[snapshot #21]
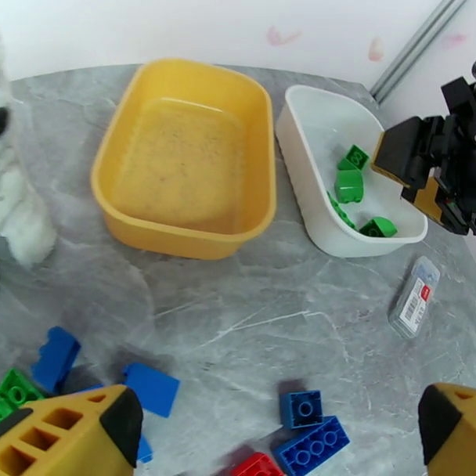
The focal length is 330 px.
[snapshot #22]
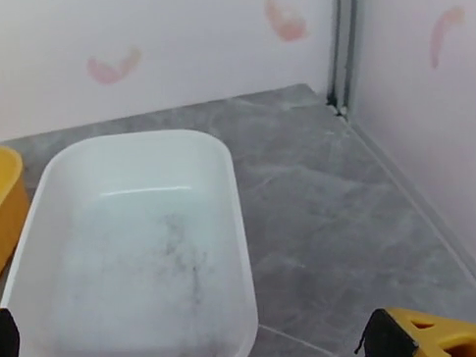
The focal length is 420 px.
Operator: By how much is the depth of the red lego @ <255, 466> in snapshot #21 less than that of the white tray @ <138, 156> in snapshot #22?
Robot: 167 mm
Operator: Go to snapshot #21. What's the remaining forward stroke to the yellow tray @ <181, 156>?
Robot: 297 mm
